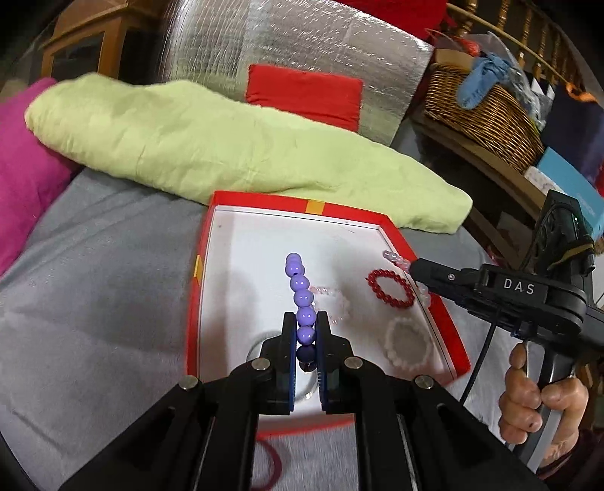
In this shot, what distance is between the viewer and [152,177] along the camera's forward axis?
9.49 inches

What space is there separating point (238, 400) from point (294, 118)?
565mm

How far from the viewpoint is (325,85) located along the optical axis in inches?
24.95

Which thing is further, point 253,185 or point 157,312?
point 253,185

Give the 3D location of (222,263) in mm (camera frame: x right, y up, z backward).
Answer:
(-83, -5, -232)

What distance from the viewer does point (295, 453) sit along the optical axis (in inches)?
4.97

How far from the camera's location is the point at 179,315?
0.18 m

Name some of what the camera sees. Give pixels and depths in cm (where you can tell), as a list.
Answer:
- grey sheet (94, 302)
- purple bead bracelet (300, 287)
- dark red ring (272, 465)
- folded green blanket (227, 144): 26.6 cm
- red bead bracelet (391, 289)
- wicker basket (483, 113)

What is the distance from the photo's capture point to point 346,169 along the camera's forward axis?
36.8 cm

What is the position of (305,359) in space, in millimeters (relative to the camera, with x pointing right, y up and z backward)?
(2, -47, -102)

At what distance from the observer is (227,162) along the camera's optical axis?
26.7cm

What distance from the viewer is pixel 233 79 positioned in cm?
62.3

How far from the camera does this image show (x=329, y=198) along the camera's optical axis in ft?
1.14

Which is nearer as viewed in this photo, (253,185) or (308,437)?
(308,437)

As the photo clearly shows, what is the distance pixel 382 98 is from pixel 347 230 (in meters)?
0.74

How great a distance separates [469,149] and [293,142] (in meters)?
0.59

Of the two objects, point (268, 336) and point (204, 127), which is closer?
point (268, 336)

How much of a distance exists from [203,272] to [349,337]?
15.3cm
